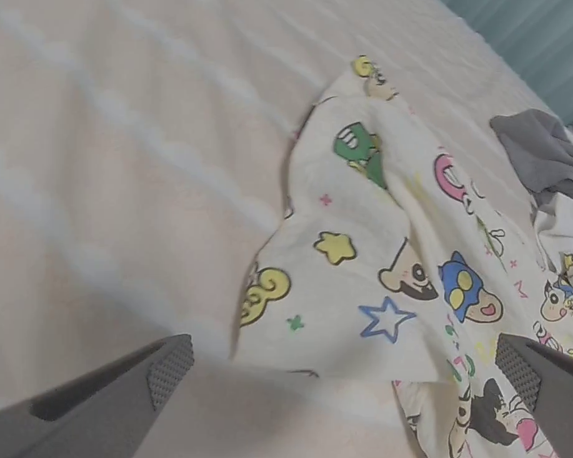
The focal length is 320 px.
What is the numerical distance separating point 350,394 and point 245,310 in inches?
2.66

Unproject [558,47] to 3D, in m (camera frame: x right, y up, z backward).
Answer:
(1.178, 0.768, -0.954)

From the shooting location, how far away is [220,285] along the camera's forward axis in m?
0.16

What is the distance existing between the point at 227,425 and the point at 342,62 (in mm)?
327

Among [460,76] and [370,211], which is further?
[460,76]

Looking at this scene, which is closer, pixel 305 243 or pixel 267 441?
pixel 267 441

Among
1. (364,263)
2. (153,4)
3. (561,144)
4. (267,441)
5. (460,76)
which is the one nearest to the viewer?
(267,441)

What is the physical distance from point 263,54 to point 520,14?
1.37 metres

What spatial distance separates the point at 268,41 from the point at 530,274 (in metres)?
0.33

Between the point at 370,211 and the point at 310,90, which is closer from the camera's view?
the point at 370,211

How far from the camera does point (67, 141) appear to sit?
6.03 inches

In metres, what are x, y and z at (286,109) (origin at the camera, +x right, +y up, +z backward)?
(-0.002, 0.091, -0.237)

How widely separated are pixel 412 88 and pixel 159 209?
34.1 centimetres

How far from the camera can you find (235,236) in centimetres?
17.4

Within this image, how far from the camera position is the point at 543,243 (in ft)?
1.13

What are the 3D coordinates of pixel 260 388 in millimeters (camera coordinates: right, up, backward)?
(-13, -72, -142)

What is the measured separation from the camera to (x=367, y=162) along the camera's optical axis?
0.677ft

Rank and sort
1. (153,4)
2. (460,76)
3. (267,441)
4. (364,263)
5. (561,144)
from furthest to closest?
(460,76) > (561,144) > (153,4) > (364,263) > (267,441)

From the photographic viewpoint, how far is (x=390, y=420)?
15.7 cm

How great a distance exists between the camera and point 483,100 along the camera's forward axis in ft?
1.59

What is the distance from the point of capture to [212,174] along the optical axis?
184 mm

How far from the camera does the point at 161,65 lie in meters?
0.20

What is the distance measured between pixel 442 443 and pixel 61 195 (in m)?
0.23
